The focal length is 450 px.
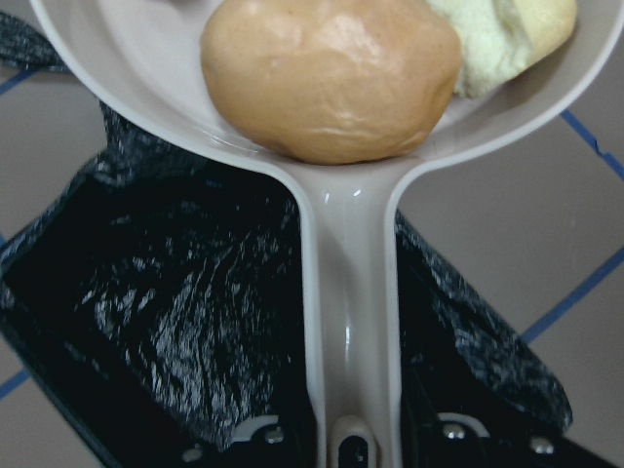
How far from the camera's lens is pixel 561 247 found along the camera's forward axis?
399 mm

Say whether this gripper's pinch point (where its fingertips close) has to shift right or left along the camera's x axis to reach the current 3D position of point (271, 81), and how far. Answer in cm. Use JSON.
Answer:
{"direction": "left", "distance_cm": 3.0}

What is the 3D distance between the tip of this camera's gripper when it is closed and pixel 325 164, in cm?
9.7

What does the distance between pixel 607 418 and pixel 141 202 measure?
0.409 meters

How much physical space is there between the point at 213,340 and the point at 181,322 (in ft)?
0.089

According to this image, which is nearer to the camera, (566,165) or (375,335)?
(375,335)

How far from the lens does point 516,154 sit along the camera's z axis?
1.364 feet

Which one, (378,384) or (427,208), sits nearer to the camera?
(378,384)

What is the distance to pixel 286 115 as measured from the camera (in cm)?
18.7

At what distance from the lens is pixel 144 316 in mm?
338

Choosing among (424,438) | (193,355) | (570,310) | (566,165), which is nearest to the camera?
(424,438)

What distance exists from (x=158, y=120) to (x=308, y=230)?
0.072 metres

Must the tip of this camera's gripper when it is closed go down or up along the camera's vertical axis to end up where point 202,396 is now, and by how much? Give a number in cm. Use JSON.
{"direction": "down", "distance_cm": 6.0}

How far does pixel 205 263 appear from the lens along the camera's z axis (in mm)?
348

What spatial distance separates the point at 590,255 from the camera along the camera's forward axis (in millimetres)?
398

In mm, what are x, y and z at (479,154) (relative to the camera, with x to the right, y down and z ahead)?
(63, -31, 174)

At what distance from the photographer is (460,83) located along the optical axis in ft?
0.696

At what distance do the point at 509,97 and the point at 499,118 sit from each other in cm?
1.9

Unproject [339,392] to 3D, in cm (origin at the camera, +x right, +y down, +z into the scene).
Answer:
(0.8, 5.0, 14.6)

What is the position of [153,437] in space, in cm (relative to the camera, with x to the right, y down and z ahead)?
(-11.1, 13.9, 31.2)

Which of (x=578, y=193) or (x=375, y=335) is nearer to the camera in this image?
(x=375, y=335)

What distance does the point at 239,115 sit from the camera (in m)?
0.195

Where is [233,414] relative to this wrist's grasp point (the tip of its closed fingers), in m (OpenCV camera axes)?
(-0.072, 0.073, 0.170)

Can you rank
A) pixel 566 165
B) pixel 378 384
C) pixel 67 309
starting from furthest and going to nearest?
pixel 566 165 > pixel 67 309 > pixel 378 384

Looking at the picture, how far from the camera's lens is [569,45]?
0.627 feet

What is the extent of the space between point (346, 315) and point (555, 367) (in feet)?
0.997

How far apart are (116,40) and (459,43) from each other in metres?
0.148
